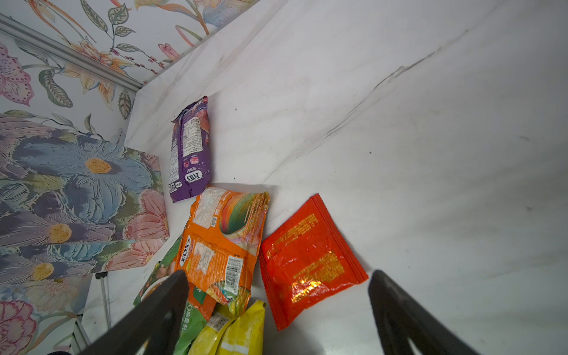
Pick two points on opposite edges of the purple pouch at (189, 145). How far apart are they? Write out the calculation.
True size ≈ 16.3 cm
Opposite edges: (189, 105), (189, 197)
Size in pixels = 197 − 105 = 92 px
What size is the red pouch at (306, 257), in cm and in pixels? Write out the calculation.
True size ≈ 9.9 cm
Opposite edges: (263, 283), (342, 236)
Size in pixels = √((342 − 263)² + (283 − 236)²) = 92 px
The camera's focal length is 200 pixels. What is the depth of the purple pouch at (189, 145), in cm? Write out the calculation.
Distance from the camera = focal length × true size / size in pixels = 200 × 16.3 / 92 = 35.4 cm
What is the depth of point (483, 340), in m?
0.128
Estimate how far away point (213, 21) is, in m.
0.474
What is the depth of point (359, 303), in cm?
17.3
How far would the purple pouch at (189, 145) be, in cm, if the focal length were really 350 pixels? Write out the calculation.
Distance from the camera = focal length × true size / size in pixels = 350 × 16.3 / 92 = 62.0 cm
